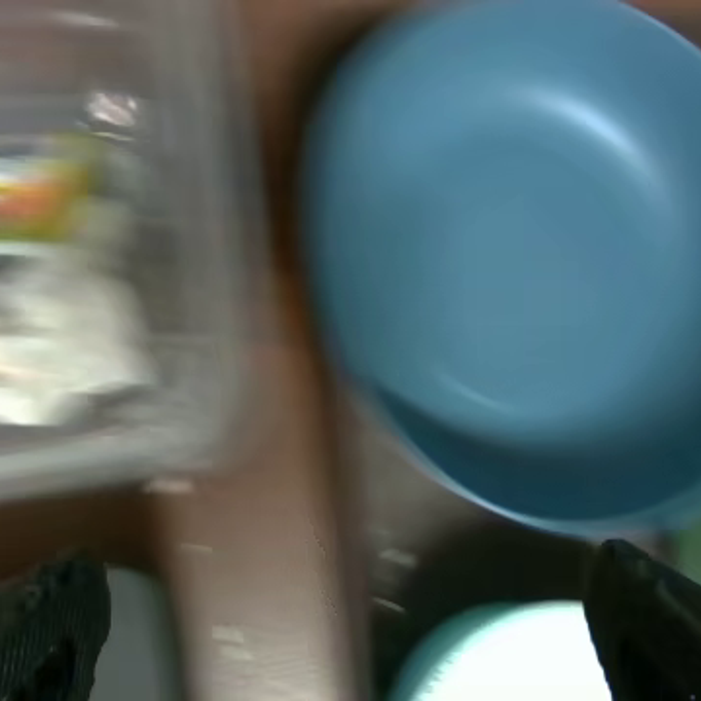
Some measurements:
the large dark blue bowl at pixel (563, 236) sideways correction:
98 mm right
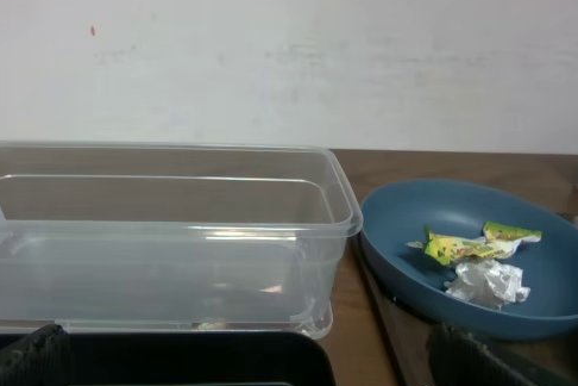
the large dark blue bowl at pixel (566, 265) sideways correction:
284 mm right
